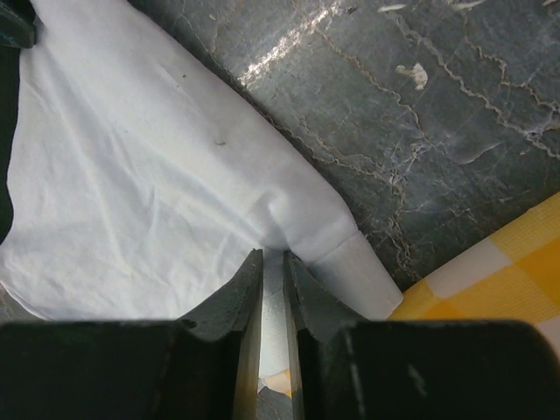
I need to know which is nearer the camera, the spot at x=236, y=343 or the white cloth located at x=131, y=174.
The spot at x=236, y=343.

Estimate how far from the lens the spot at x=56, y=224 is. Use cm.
Roughly 19.0 centimeters.

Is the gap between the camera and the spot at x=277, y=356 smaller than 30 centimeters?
Yes.

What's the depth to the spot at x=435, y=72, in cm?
Roughly 11.1 centimeters.

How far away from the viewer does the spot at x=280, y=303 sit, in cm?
Roughly 14.5 centimeters.

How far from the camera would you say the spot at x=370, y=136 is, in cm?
Roughly 12.4 centimeters.

